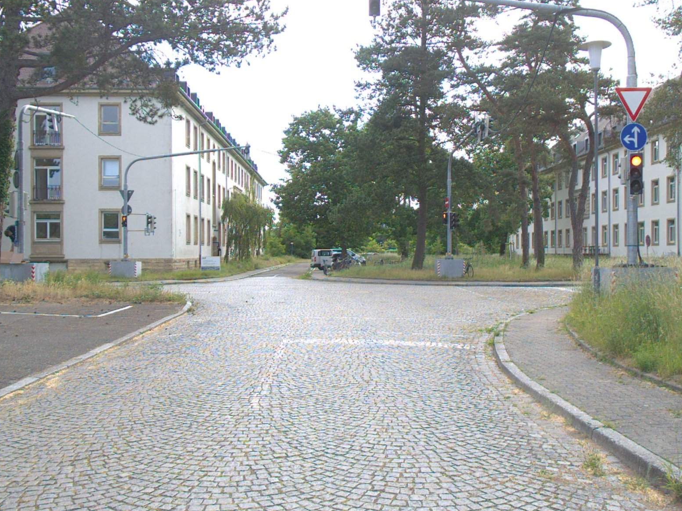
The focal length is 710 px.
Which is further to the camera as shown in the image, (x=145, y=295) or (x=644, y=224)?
(x=644, y=224)

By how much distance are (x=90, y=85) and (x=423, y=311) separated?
10.0 metres

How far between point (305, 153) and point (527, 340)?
4779cm

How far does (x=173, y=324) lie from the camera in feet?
54.0

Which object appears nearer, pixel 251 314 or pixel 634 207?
pixel 251 314

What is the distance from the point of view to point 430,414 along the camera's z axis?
270 inches

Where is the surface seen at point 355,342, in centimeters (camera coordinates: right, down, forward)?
(26, 145, 1228)

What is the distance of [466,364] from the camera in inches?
402

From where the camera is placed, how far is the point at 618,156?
233ft

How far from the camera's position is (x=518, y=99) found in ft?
116

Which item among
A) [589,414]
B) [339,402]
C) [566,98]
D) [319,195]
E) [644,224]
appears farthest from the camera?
[644,224]

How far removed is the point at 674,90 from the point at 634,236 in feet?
174

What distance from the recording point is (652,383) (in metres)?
7.82

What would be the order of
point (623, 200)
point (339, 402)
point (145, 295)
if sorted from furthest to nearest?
1. point (623, 200)
2. point (145, 295)
3. point (339, 402)

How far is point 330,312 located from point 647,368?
10477mm

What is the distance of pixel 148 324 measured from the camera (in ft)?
52.1

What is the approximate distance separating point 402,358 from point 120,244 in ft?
135

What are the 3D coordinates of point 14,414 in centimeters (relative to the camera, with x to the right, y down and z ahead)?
(-336, 156, 737)

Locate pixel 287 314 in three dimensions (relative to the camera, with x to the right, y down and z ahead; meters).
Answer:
(-1.33, 1.41, 17.75)

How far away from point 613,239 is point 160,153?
47.5 m

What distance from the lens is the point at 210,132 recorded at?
6263 cm

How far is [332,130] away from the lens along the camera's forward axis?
195ft

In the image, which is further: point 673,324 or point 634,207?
point 634,207
